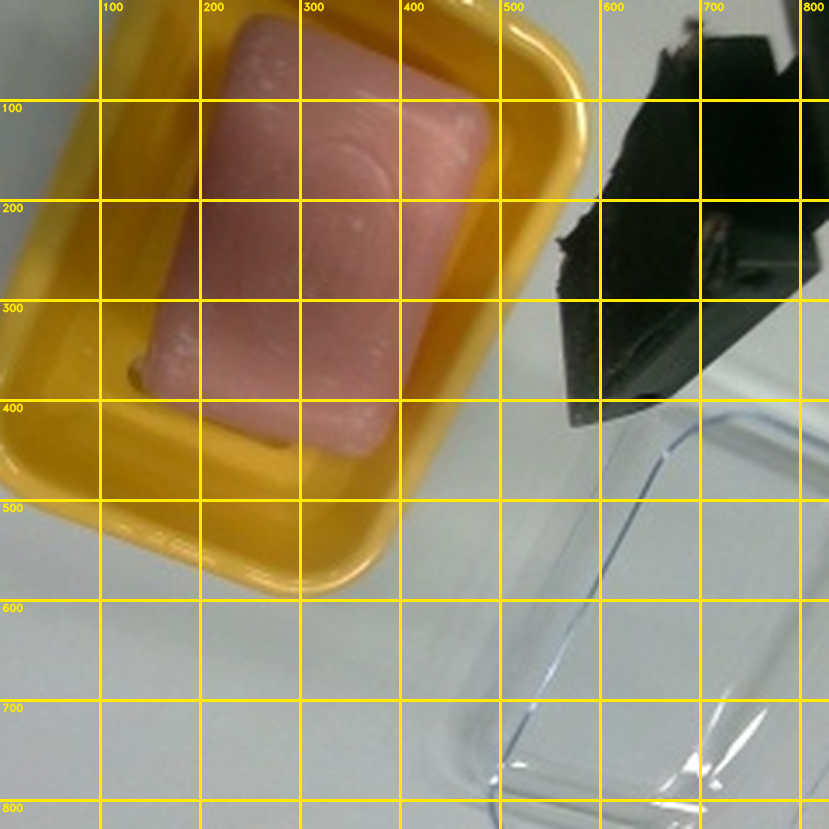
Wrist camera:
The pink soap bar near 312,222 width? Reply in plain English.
A gripper closing on the pink soap bar near 312,222 needs an opening of about 5.0 cm.
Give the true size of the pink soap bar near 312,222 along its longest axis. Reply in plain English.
In real life, the pink soap bar near 312,222 is about 7.6 cm long.
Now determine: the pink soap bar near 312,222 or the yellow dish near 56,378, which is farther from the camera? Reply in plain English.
Of the pink soap bar near 312,222 and the yellow dish near 56,378, the one farther from the camera is the yellow dish.
